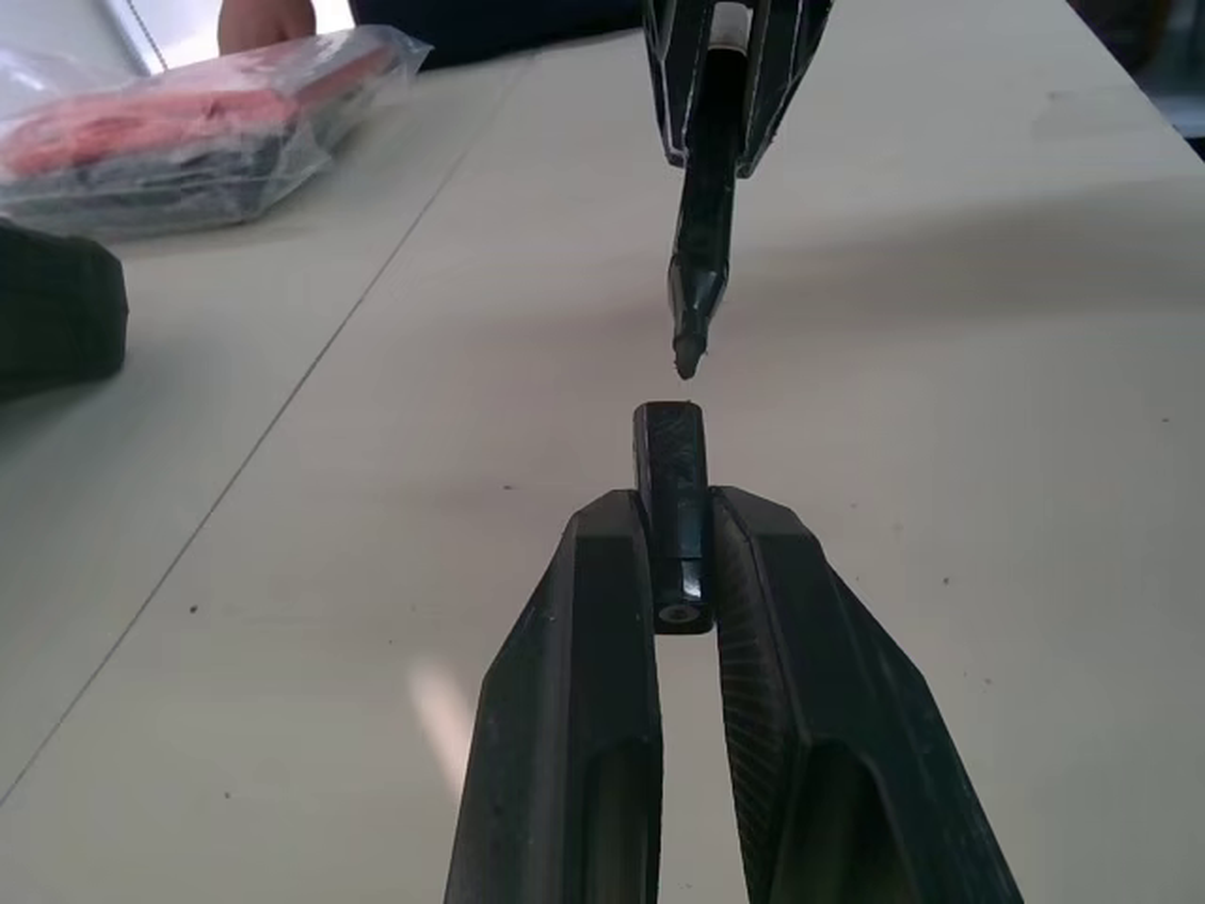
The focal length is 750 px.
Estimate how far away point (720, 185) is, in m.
0.14
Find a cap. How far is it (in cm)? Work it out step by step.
Position in the image: (671, 507)
Edges: (664, 402), (689, 634)
Apparent size = √((689 − 664)² + (634 − 402)²) = 233 px
Real size ≈ 3.1 cm
Depth = focal length × real size / apparent size = 750 × 3.1 / 233 = 10.0 cm
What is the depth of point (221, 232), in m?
0.48
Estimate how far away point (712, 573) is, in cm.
9.1
